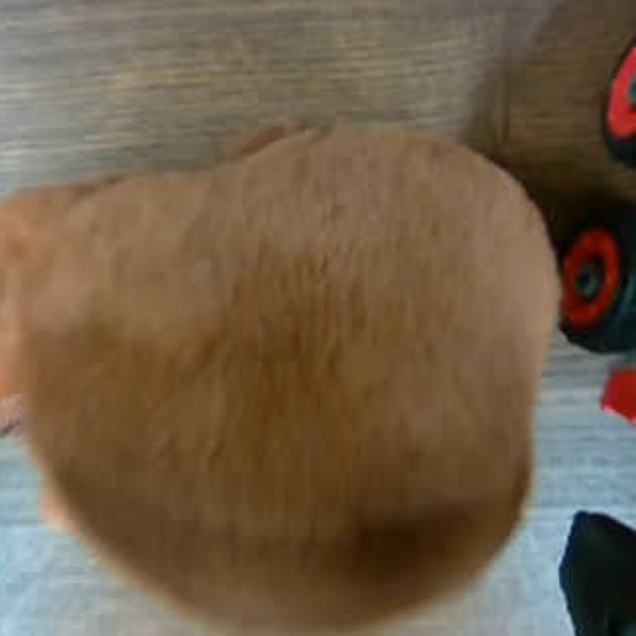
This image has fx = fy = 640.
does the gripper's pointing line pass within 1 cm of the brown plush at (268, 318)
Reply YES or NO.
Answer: NO.
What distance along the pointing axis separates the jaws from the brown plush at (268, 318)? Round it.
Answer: Something like 1 cm.
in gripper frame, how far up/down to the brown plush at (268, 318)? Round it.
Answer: The gripper should go 3 cm up.
